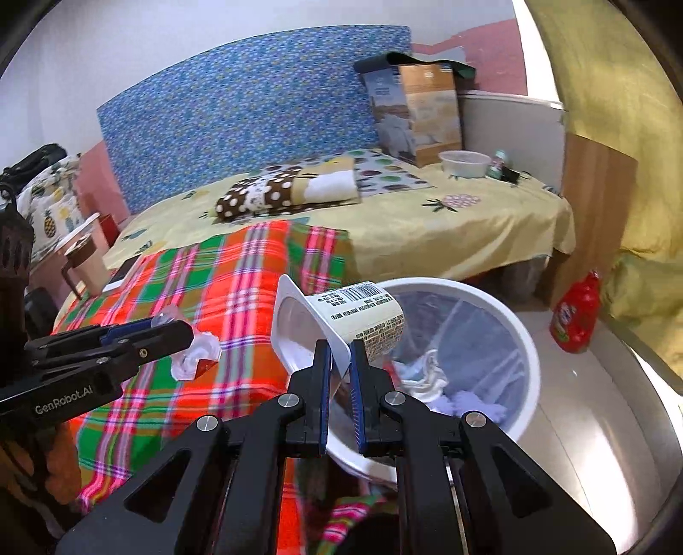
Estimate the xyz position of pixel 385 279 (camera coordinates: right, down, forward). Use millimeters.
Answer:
(90, -22, 475)

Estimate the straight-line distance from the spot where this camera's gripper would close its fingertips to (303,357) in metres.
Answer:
0.027

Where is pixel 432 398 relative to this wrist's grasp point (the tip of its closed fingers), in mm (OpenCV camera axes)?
(87, 61, 87)

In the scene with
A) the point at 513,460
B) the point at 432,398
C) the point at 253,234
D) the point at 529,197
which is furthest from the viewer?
the point at 529,197

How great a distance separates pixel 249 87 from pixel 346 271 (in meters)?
0.877

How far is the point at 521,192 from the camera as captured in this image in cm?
51.4

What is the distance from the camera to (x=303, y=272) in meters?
0.385

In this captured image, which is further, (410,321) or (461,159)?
(461,159)

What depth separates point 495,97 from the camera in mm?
537

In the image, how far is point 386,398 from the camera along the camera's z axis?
0.258 feet

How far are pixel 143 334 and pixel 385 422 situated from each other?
118 millimetres

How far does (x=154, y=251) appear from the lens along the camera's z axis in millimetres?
558

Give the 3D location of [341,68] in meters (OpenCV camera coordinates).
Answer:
(0.024, -0.871, 0.756)

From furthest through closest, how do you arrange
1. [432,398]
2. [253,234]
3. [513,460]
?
[253,234], [432,398], [513,460]

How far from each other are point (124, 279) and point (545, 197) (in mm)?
907

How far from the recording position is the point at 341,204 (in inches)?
22.32

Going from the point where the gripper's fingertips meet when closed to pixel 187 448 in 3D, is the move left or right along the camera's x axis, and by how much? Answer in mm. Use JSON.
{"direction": "left", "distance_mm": 42}

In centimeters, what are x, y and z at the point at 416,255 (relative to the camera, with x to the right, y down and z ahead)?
(14.8, -6.7, 46.3)

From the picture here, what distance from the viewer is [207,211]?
708mm

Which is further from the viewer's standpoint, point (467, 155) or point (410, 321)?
point (467, 155)

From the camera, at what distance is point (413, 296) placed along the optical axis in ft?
0.810

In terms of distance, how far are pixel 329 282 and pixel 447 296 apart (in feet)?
0.635

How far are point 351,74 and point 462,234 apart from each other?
2.716ft

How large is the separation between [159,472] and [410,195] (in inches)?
24.74

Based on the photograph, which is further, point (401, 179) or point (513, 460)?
point (401, 179)

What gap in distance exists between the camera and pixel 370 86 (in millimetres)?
751

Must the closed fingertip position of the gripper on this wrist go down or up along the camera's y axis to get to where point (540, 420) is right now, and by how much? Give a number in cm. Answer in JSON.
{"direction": "down", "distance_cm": 26.3}
